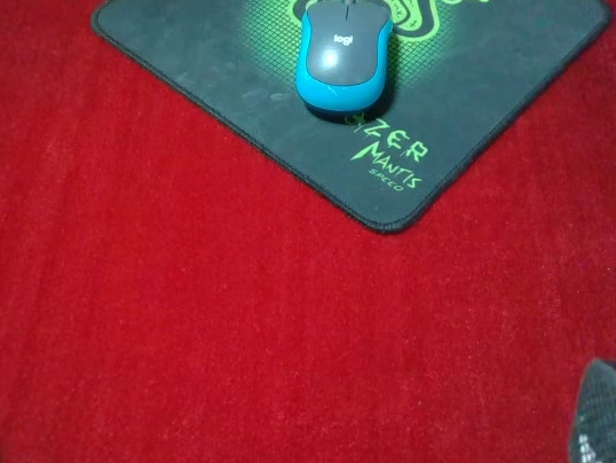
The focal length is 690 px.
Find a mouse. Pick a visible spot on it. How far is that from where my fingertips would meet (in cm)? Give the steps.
Where the fingertips would meet: pixel (275, 421), depth ≈ 12.4 cm
Mouse: pixel (342, 55), depth ≈ 41.7 cm
Ahead = object depth - fingertip depth = 41.7 - 12.4 = 29.3 cm
Right of the fingertips ≈ 4.8 cm
Down from the fingertips ≈ -14.7 cm
Total distance = √(ahead² + right² + down²) = √(29.3² + 4.8² + (-14.7)²) = 33.1 cm
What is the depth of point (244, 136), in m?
0.436
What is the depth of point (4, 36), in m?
0.488
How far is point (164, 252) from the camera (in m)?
0.397
